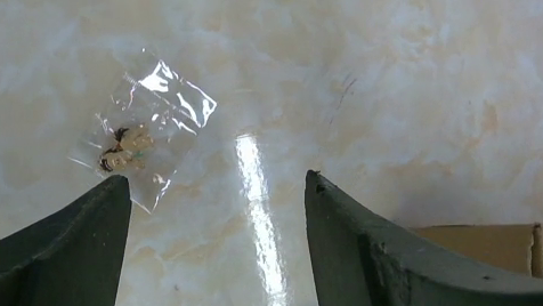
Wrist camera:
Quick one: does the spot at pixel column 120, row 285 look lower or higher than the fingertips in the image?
lower
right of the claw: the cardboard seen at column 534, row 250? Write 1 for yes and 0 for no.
1
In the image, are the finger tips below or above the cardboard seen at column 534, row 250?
above
